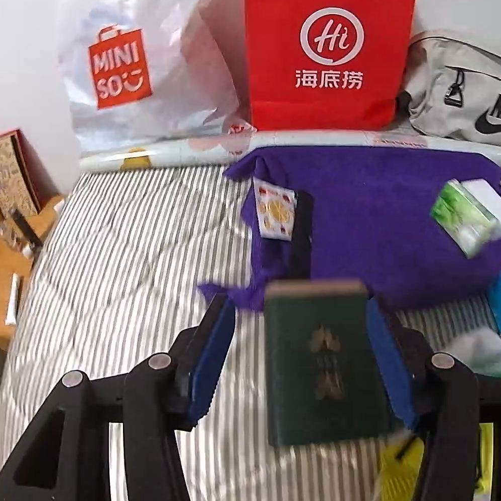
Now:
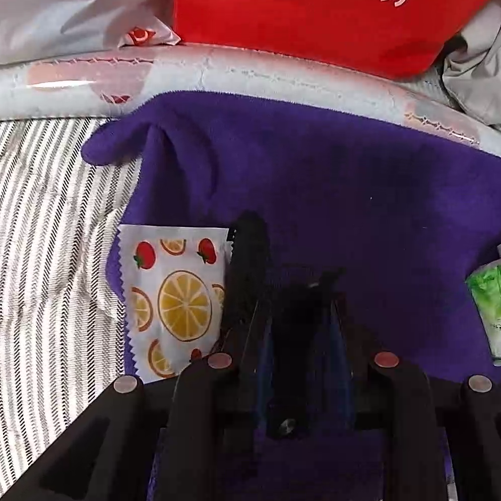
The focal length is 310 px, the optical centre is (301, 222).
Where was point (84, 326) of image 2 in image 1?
[227, 240]
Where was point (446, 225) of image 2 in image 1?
[412, 190]
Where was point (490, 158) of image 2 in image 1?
[436, 151]
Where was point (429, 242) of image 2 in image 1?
[401, 198]
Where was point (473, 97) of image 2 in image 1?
[427, 124]
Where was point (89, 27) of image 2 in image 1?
[215, 123]
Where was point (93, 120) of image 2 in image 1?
[222, 166]
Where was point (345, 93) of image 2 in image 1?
[339, 137]
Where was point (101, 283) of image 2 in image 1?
[236, 223]
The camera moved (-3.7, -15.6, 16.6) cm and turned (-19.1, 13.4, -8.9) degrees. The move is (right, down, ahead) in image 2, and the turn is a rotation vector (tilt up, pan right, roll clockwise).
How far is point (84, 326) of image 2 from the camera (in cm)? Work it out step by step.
Same point in image 1: (227, 240)
Lens distortion: too large to triangulate
Estimated depth ≈ 12.2 cm
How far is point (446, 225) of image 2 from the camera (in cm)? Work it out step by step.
Same point in image 1: (412, 190)
Lens distortion: too large to triangulate
Estimated depth ≈ 21.3 cm
